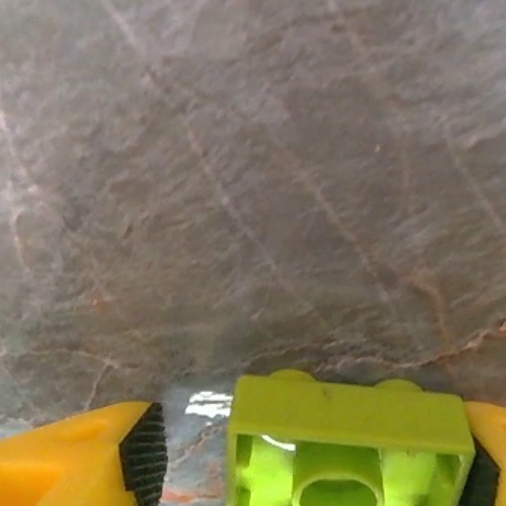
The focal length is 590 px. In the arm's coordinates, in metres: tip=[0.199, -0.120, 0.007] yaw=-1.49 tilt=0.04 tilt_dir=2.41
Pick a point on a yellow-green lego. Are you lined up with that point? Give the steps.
Yellow-green lego: at (349, 473)
Where the gripper would land: (300, 430)
Offset right in the picture: about 0.007 m
Offset up in the picture: about 0.006 m, ignoring height (the point only appears below the landing spot because of the viewpoint)
Picture right, in the arm's axes = (cos(yaw), sin(yaw)) = (cos(-1.49), sin(-1.49)) = (0.081, -0.997)
Picture up, in the arm's axes = (-sin(yaw), cos(yaw)) = (0.997, 0.081)
Move = offset right * picture right + offset up * picture up = 0.007 * (0.081, -0.997) + 0.006 * (0.997, 0.081) = (0.007, -0.006) m
Target = tip + move = (0.199, -0.120) + (0.007, -0.006) = (0.206, -0.126) m
Length of the move = sqrt(0.007^2 + (-0.006)^2) = 0.009 m
Lined up (within 0.02 m)? 0.009 < 0.02, so yes
